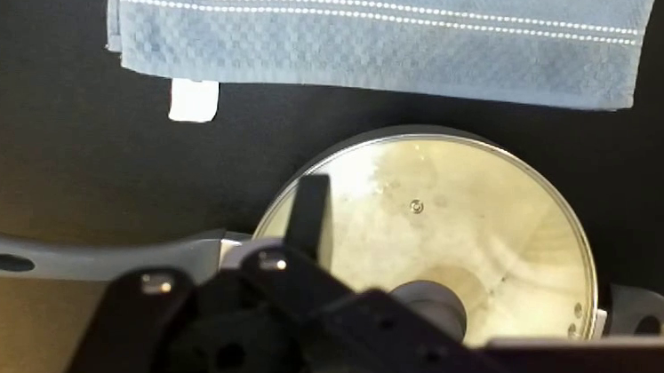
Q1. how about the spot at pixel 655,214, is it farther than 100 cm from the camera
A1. no

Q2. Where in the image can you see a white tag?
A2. 193,99

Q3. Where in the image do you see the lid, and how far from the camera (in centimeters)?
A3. 492,244, 48.3 cm

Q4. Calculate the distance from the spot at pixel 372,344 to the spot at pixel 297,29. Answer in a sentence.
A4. The estimated distance from the spot at pixel 297,29 to the spot at pixel 372,344 is 44.7 cm.

